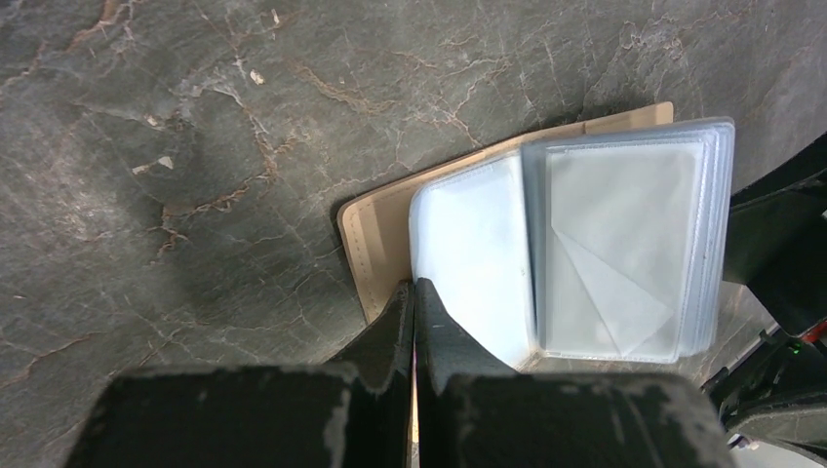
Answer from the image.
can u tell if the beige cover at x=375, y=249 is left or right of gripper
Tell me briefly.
It's left for the beige cover at x=375, y=249.
